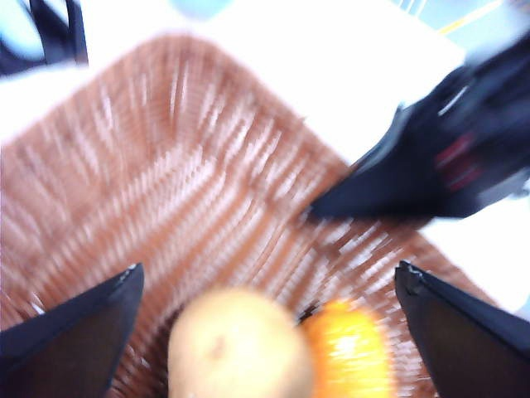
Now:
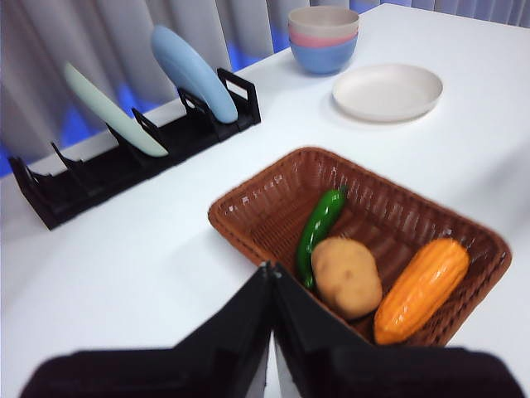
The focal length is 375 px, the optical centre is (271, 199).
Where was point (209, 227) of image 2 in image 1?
out of view
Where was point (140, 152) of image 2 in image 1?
out of view
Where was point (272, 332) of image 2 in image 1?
on the gripper
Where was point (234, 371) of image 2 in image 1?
on the gripper
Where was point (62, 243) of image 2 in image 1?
out of view
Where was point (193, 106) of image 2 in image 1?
out of view
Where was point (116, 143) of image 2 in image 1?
out of view
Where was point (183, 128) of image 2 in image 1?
out of view
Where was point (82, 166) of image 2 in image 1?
out of view
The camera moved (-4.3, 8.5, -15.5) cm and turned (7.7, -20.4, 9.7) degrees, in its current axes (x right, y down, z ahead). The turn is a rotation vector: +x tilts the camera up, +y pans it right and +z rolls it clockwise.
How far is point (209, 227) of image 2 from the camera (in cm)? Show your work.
Match in image 1: out of view, so can't triangulate
Depth ~ 52.6 cm
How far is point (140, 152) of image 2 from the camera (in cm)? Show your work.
Match in image 1: out of view, so can't triangulate
Depth ~ 60.2 cm
